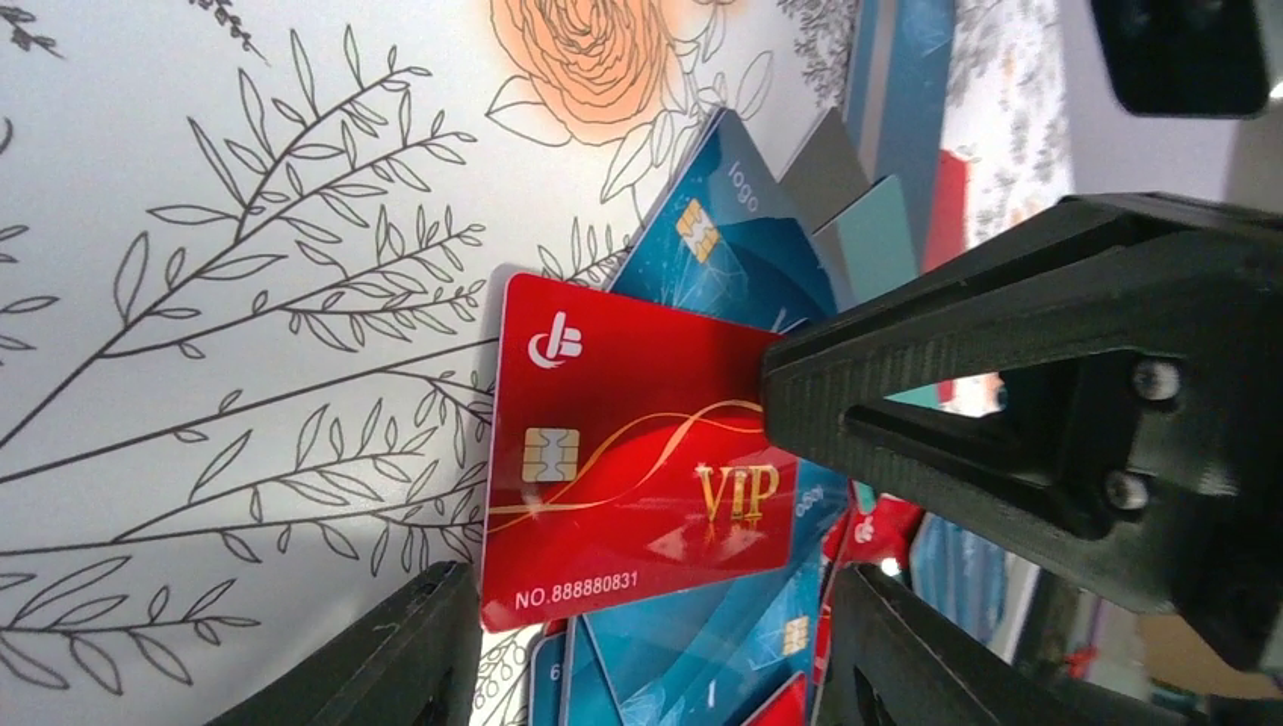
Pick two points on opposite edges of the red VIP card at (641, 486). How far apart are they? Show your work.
Physical size ≈ 5.4 cm
Endpoints: (632, 600), (656, 304)
Size in pixels = √((656 - 632)² + (600 - 304)²) = 297 px
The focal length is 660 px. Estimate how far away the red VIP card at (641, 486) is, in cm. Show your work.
Distance from the camera = focal length · physical size / size in pixels = 660 · 5.4 / 297 = 12.0 cm
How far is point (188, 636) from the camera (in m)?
0.073
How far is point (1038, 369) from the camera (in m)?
0.138
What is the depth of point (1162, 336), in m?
0.100
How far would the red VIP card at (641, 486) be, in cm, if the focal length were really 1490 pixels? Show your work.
Distance from the camera = focal length · physical size / size in pixels = 1490 · 5.4 / 297 = 27.1 cm
